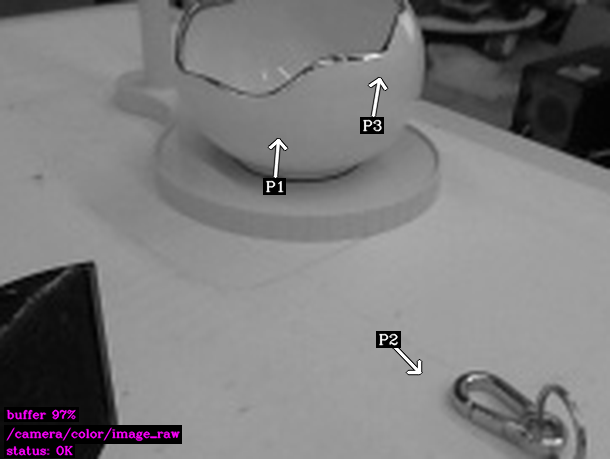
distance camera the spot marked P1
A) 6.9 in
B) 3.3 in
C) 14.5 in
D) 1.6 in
C
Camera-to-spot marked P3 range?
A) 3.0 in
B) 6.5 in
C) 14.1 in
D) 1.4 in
C
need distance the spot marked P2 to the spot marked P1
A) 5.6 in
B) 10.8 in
A
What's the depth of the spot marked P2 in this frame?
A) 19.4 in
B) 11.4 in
B
